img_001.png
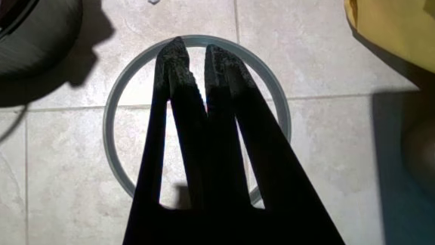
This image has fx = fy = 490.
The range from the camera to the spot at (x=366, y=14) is 0.641m.
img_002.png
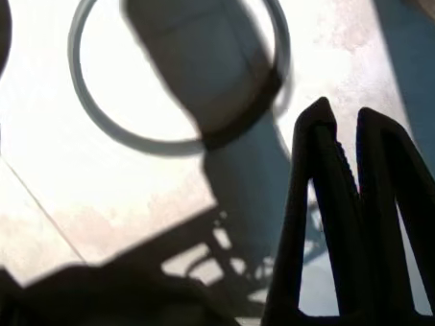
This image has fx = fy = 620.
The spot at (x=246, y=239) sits 0.885m from the camera.
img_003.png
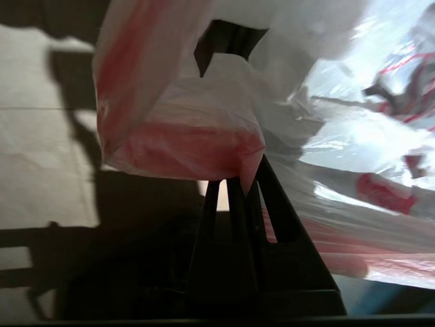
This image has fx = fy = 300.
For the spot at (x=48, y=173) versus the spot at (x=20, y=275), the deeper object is the spot at (x=20, y=275).
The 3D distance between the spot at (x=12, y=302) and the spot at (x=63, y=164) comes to 0.420m.
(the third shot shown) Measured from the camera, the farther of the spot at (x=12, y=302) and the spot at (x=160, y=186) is the spot at (x=12, y=302).
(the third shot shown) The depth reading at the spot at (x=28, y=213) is 0.512m.
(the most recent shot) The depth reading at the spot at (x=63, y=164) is 0.467m.
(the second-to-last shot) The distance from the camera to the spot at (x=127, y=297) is 0.908m.
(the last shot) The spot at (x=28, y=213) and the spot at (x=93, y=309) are 0.206m apart.
